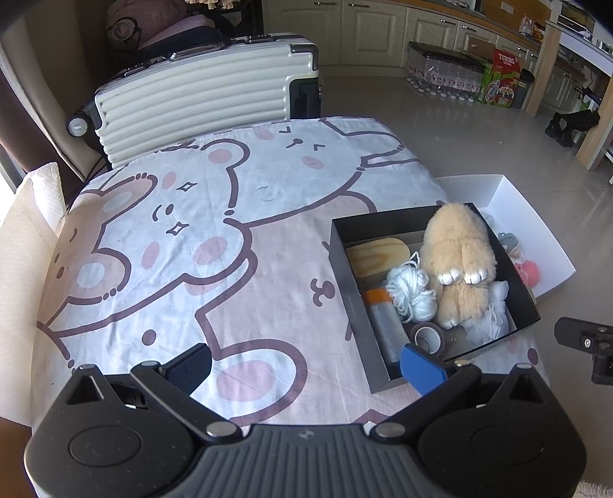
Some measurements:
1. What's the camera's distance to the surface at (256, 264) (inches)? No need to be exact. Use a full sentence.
From the lens, the surface at (256, 264) is about 14 in away.
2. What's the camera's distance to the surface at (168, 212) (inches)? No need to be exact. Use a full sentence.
From the lens, the surface at (168, 212) is about 16 in away.
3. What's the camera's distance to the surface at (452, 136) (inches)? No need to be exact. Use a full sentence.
From the lens, the surface at (452, 136) is about 35 in away.
